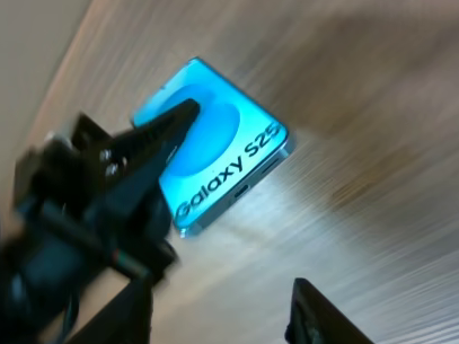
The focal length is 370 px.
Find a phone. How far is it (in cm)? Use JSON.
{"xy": [238, 144], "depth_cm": 17.6}
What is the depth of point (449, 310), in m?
0.29
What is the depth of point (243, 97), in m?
0.20
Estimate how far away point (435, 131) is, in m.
0.28
